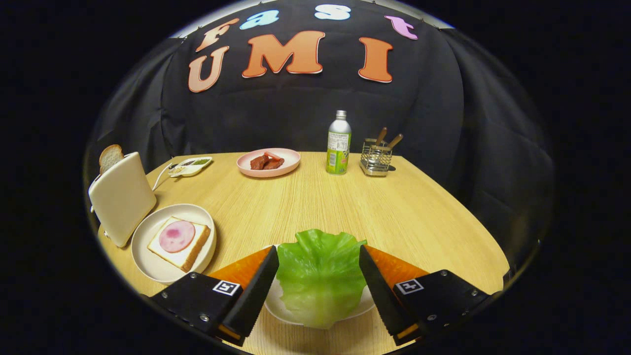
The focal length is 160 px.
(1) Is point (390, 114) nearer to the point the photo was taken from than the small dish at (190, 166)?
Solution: No.
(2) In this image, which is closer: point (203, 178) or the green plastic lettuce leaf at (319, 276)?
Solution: The green plastic lettuce leaf at (319, 276).
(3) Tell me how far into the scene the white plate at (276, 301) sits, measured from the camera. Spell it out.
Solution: Thirteen centimetres.
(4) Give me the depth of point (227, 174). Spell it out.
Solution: Forty-six centimetres.
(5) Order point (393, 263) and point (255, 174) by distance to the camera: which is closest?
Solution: Point (393, 263).
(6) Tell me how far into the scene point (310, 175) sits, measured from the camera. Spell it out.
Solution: Forty-seven centimetres.
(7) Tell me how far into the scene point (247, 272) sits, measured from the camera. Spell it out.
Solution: Nine centimetres.
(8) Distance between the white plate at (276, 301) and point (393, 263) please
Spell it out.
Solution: Fourteen centimetres.
